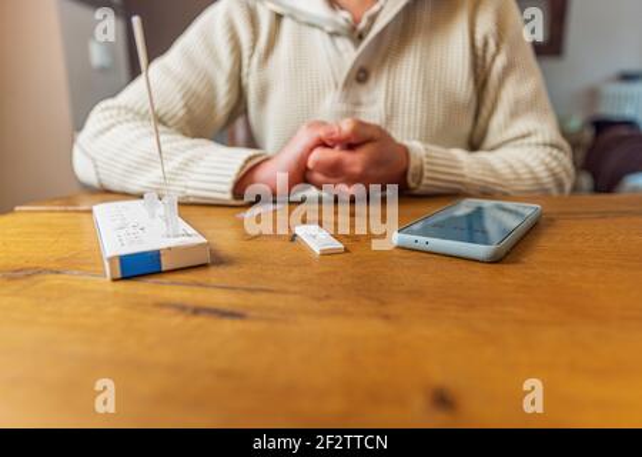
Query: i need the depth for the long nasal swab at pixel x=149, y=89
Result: 47.9 cm.
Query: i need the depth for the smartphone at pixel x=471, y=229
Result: 50.1 cm.
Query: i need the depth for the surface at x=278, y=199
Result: 67.6 cm.
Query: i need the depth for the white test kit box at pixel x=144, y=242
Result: 45.2 cm.
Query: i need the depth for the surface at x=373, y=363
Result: 33.1 cm.
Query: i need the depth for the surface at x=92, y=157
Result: 74.3 cm.
